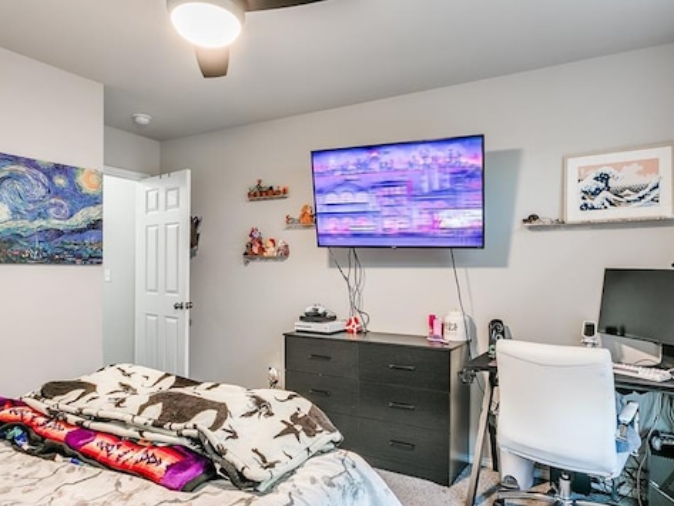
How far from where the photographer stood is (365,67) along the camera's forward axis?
2.91m

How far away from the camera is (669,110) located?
2.49m

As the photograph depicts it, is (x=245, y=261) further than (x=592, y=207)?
Yes

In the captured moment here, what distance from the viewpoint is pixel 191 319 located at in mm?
4446

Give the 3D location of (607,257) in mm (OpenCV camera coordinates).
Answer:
(1611, 26, 2645)

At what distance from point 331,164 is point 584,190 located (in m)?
1.65

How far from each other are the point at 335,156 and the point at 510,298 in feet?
5.03

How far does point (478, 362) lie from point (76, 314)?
2.59 metres

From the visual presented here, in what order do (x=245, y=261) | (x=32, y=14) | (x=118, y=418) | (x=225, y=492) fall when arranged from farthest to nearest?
1. (x=245, y=261)
2. (x=32, y=14)
3. (x=118, y=418)
4. (x=225, y=492)

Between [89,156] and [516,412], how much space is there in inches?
121

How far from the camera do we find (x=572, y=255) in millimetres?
2749

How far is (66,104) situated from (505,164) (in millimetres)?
2864

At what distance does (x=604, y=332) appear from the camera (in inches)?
99.0

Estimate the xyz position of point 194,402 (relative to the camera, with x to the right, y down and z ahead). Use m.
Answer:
(-0.48, 0.51, 1.58)

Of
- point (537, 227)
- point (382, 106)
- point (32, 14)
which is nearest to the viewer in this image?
point (32, 14)

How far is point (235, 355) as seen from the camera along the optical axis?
13.6ft

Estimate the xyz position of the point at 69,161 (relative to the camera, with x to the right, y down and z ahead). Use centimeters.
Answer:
(-172, -59, 310)

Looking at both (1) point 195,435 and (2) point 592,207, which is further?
(2) point 592,207

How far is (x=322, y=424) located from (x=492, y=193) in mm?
2005

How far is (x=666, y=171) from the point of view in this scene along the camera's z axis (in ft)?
8.01

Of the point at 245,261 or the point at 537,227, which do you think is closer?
the point at 537,227

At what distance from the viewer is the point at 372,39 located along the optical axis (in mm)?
2537

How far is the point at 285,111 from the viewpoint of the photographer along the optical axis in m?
3.75
